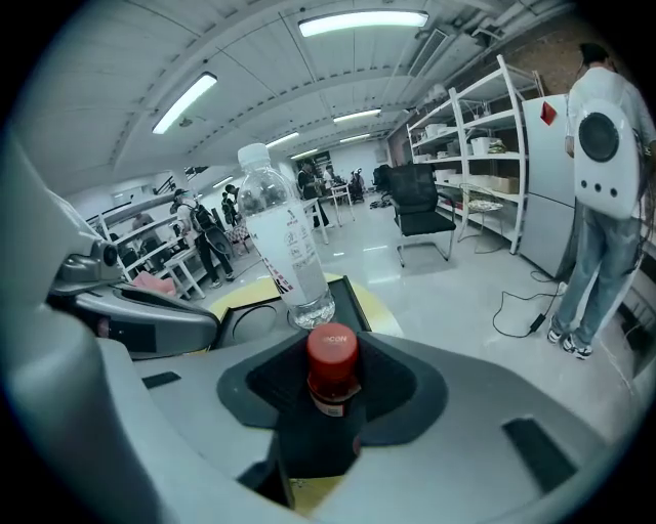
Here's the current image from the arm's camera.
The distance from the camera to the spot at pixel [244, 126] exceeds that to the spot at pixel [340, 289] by 2.25 m.
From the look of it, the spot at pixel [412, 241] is 1.91 m from the camera.
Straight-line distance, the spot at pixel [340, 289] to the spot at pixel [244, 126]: 4.11 m.
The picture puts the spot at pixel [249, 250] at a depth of 3.48 m.
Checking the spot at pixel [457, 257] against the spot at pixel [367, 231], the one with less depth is the spot at pixel [457, 257].
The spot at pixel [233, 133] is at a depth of 2.58 m.
